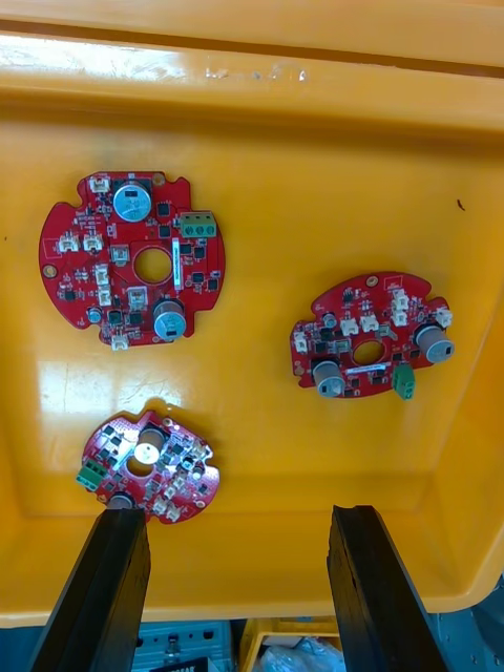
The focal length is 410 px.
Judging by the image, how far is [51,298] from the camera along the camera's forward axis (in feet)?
0.696

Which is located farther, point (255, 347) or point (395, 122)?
point (255, 347)

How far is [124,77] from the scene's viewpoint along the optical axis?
0.126m

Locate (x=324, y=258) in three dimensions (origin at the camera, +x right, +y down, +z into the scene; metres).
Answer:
(0.045, -0.036, 0.224)

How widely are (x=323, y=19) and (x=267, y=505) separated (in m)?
0.296

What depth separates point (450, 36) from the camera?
12.6 centimetres

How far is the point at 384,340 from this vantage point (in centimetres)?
23.9

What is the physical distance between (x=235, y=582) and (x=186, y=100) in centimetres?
28.5

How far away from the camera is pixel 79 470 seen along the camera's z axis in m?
0.275

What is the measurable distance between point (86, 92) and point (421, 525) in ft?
1.139

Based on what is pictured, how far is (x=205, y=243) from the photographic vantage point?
8.35 inches

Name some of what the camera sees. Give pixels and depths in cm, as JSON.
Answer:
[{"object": "round red circuit board", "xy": [147, 466], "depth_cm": 27.6}]

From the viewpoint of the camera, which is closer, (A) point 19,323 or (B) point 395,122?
(B) point 395,122

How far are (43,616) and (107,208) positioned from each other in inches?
9.72

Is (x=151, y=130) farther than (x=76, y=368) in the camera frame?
No

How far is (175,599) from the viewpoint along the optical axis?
26.7 cm

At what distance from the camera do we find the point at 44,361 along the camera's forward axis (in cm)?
24.3

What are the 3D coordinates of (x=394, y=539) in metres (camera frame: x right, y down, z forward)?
(0.115, 0.162, 0.310)
